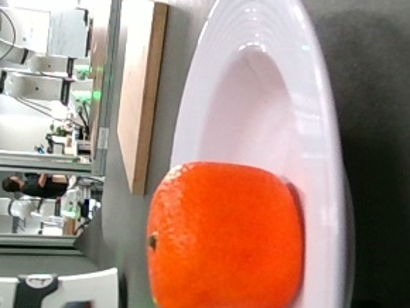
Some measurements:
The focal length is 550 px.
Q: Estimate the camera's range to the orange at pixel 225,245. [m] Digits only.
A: 0.190
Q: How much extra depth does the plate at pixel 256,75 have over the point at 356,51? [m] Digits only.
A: 0.047
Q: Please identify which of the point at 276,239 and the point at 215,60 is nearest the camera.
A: point at 276,239
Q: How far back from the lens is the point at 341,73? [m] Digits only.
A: 0.207
